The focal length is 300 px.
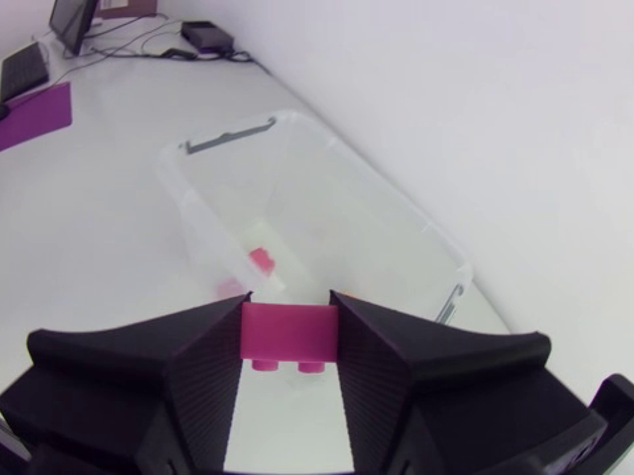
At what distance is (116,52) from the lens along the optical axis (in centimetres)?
66.3

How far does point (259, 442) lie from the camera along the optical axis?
269 mm

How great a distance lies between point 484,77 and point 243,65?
69.1 centimetres

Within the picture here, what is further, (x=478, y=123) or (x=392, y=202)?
(x=478, y=123)

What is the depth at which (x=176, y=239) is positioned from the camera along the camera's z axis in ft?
1.257

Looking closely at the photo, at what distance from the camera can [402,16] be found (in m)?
0.439

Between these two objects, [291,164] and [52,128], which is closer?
[291,164]

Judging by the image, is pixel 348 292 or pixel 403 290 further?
pixel 348 292

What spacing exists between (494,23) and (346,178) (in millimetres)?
372

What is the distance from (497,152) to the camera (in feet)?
1.399

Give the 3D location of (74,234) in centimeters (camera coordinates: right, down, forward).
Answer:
(-34.2, 0.0, 32.5)

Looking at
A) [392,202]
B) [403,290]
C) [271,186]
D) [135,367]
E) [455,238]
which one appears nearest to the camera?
[135,367]

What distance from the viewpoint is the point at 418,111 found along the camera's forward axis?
0.514 metres

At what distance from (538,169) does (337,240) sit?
0.349 metres

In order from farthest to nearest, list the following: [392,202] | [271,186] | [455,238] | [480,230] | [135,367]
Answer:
[455,238] → [480,230] → [271,186] → [392,202] → [135,367]

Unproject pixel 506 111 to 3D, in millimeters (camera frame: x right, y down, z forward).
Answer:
(311, -197, 384)

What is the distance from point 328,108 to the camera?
69.0cm

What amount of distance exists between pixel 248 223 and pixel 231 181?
0.320 ft

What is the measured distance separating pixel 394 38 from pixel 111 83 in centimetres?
67.7

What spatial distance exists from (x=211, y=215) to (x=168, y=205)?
247mm

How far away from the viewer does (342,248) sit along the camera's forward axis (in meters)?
0.379

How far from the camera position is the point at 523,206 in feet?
1.379

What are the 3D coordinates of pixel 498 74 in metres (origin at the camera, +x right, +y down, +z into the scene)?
(0.299, -0.254, 0.365)
